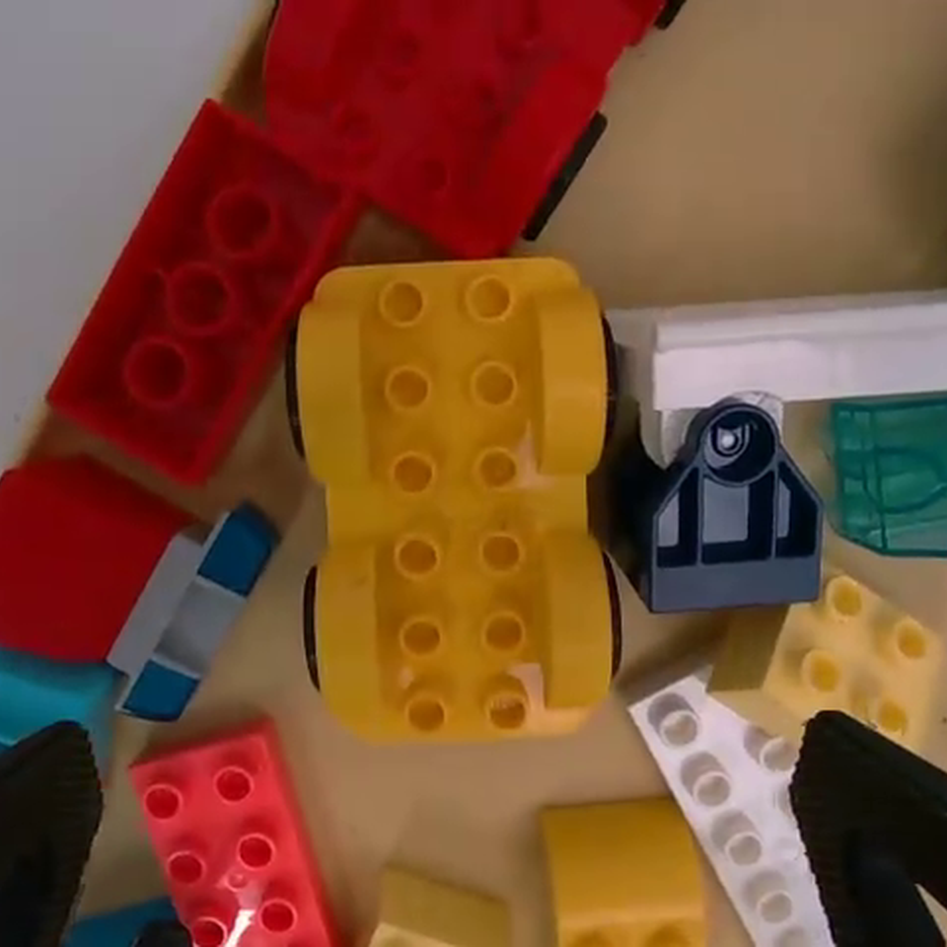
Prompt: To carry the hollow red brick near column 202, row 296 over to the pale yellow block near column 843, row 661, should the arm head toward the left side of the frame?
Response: No.

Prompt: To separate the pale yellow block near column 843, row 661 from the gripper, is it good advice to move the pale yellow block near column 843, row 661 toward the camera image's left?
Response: No.

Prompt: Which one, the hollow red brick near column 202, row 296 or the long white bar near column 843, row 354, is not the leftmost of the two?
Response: The long white bar.

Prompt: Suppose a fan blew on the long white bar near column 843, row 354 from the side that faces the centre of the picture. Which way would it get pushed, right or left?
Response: Right.

